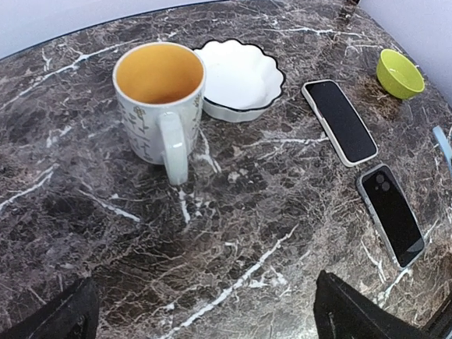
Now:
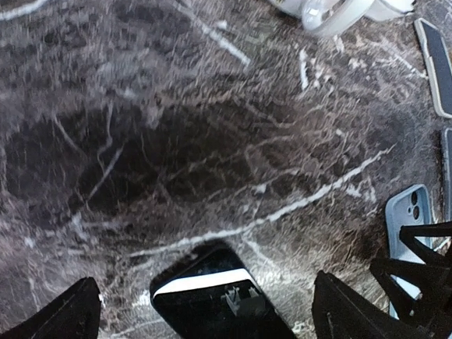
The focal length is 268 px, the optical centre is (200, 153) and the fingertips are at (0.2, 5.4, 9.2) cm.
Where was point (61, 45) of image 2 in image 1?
[21, 240]
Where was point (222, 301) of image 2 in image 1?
out of view
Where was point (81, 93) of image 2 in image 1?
[41, 270]
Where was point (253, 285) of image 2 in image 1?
out of view
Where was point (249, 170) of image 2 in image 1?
[157, 296]
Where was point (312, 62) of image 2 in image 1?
[191, 196]
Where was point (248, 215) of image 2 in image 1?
[166, 326]
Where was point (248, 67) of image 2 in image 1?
[139, 223]
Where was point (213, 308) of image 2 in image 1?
out of view
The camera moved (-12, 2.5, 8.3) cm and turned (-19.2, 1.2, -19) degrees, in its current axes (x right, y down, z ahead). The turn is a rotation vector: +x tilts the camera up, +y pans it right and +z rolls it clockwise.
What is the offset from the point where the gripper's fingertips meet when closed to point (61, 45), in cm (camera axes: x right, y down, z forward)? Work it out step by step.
Match in image 1: (21, 240)
Lens distortion: too large to triangulate
Depth ≈ 18.1 cm
Right of the camera ≈ -11.1 cm
Down from the camera ≈ -8.5 cm
From the fingertips = (right, down, depth) - fingertips = (-11.1, -8.5, 18.1) - (0.2, 5.4, 9.2) = (-11.3, -13.9, 8.9) cm
Between the fingers? no
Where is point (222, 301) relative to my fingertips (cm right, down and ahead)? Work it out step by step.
Match in image 1: out of view, so can't triangulate
Depth ≈ 17.8 cm
Right of the camera ≈ 1.6 cm
Down from the camera ≈ 11.0 cm
From the fingertips = (right, down, depth) - fingertips = (1.6, 11.0, 17.8) - (0.2, 5.4, 9.2) = (1.4, 5.6, 8.6) cm
Between the fingers? no
